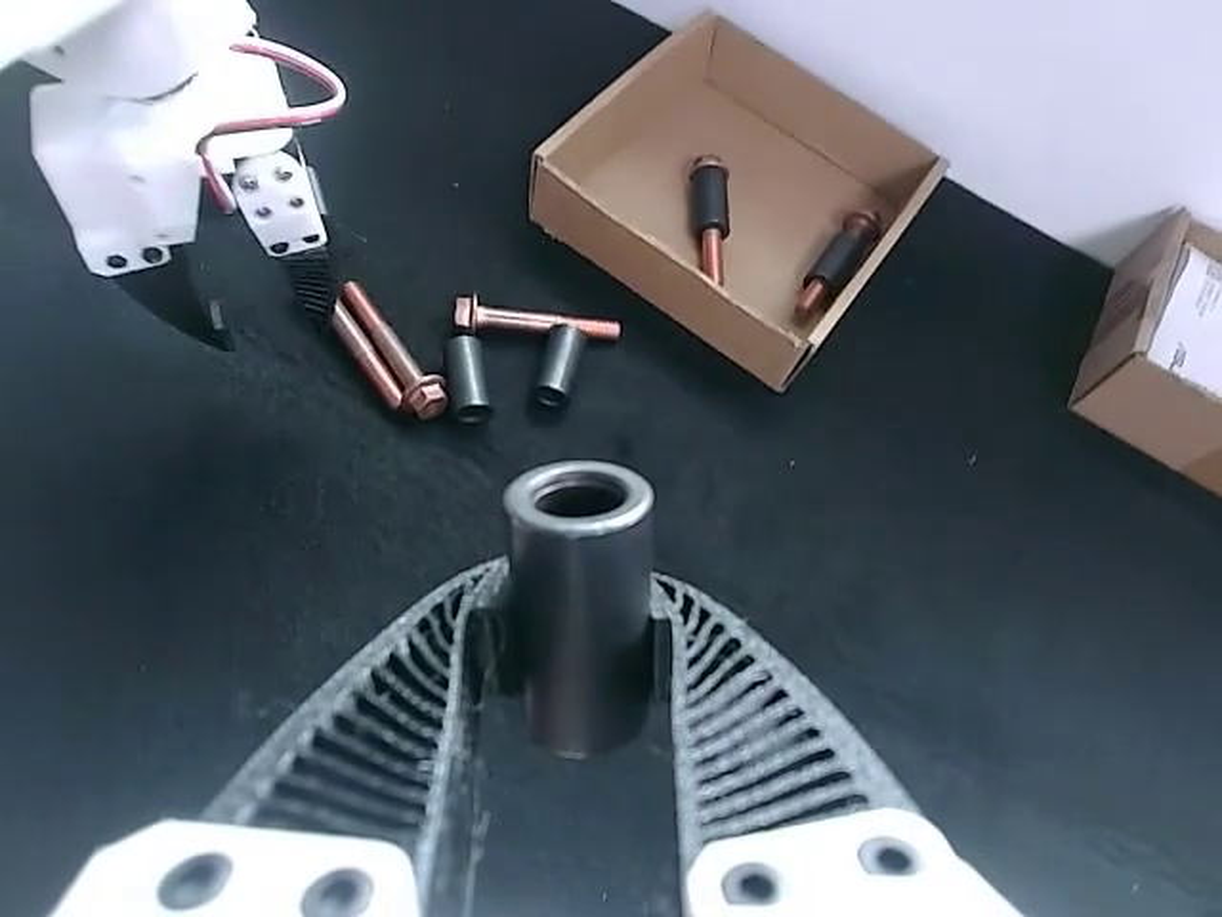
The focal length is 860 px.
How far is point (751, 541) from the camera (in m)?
0.39
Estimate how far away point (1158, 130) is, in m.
0.42
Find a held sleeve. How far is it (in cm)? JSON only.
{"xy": [577, 554], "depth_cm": 11.2}
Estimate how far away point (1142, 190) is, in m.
0.45
